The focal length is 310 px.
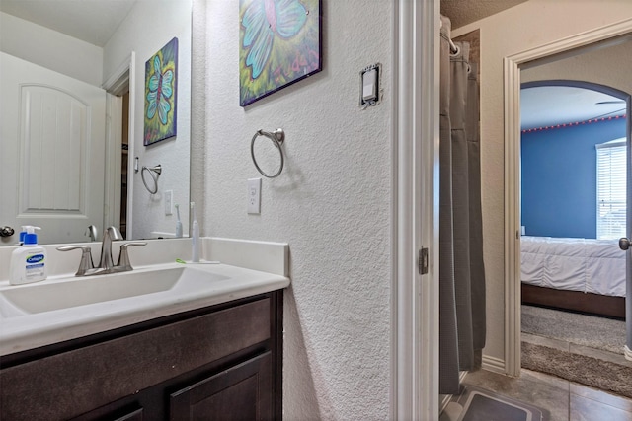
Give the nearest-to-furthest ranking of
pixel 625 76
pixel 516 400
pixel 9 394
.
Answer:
pixel 9 394, pixel 516 400, pixel 625 76

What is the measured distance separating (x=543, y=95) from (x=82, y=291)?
477 cm

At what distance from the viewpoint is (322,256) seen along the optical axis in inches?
36.1

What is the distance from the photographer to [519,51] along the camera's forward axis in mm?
1779

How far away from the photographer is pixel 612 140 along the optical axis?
14.8 feet

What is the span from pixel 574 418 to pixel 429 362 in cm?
125

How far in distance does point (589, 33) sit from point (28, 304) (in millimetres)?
2611

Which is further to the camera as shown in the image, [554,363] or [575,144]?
[575,144]

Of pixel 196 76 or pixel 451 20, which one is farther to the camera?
pixel 451 20

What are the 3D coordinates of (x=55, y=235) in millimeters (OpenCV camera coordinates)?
(-853, 81, 1000)

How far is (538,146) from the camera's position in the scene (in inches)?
203

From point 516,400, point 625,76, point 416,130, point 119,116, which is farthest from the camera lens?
point 625,76

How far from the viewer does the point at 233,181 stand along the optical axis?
1217 millimetres

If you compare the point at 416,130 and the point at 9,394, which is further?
the point at 416,130

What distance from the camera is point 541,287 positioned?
300cm

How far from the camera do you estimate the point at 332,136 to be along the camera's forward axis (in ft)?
2.94

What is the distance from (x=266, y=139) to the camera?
1.10 m

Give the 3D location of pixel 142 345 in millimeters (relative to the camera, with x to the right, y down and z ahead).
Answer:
(-377, 295, 664)

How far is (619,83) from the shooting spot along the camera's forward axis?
7.88 ft

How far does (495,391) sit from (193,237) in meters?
1.73

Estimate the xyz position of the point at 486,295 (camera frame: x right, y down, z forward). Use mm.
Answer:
(1037, 517, 1856)

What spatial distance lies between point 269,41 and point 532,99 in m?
4.10

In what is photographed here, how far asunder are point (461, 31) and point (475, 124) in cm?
73
